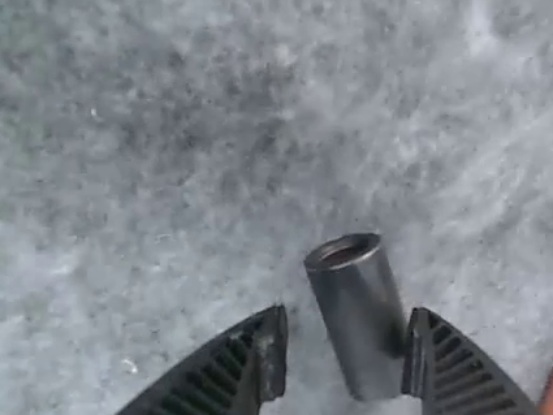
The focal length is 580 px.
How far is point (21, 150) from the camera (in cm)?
11.6
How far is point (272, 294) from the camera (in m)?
0.137
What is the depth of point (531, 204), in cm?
15.2
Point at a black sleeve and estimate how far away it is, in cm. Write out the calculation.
Pixel: (359, 346)
Opposite edges: (338, 238), (392, 397)
Span in pixels = √((392 − 338)² + (397 − 238)²) = 168 px
True span ≈ 3.6 cm
Distance from the camera = focal length × true span ÷ span in pixels = 580 × 3.6 ÷ 168 = 12.4 cm
